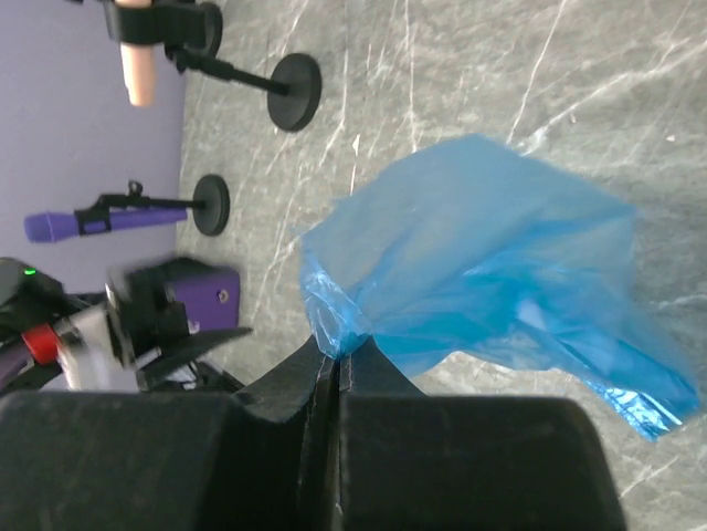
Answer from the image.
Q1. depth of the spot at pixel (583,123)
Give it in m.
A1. 0.371m

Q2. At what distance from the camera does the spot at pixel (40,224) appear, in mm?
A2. 632mm

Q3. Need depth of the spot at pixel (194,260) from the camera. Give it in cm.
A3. 49.4cm

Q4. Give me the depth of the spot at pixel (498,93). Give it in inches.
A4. 16.6in

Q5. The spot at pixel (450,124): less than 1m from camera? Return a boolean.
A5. true

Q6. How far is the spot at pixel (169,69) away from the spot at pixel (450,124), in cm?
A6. 69.3cm

